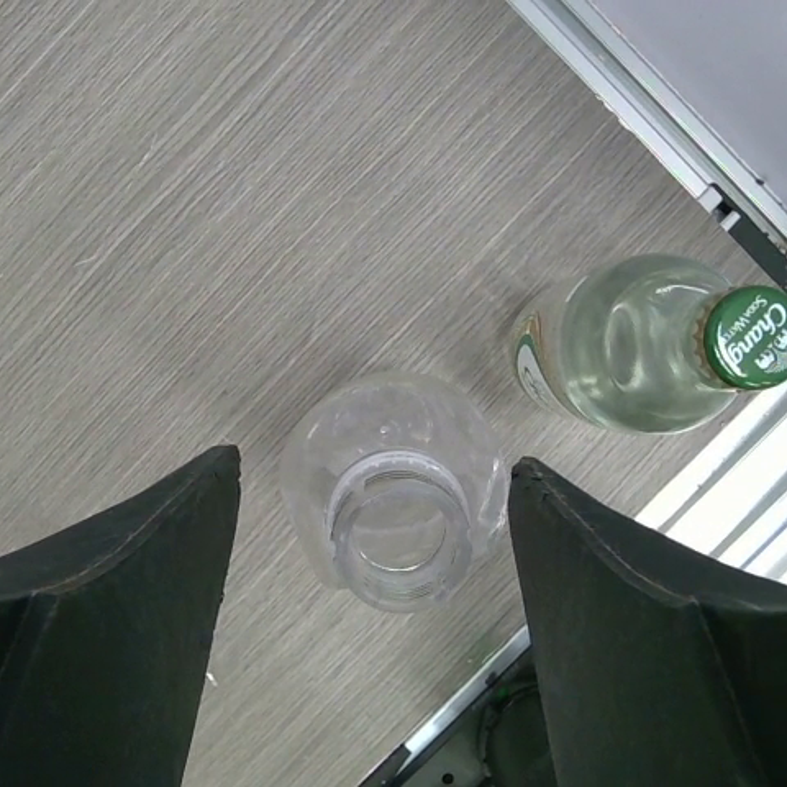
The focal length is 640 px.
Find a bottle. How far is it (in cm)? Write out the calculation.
Pixel: (648, 345)
Edge pixels: (660, 254), (660, 432)
Apparent span = 432 - 254 = 178 px
Real span ~ 5.8 cm
Distance = focal length * real span / apparent span = 640 * 5.8 / 178 = 20.9 cm
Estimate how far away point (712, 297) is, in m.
0.17
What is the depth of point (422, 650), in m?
0.33
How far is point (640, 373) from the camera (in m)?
0.20
